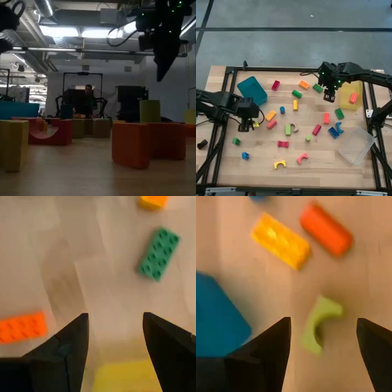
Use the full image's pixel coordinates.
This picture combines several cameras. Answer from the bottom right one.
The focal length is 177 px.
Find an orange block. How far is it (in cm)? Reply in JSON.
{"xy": [326, 228], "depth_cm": 18.6}
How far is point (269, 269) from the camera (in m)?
0.223
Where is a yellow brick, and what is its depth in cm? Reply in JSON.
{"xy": [280, 240], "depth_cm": 19.9}
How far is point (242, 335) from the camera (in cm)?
20.6
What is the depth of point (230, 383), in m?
0.039
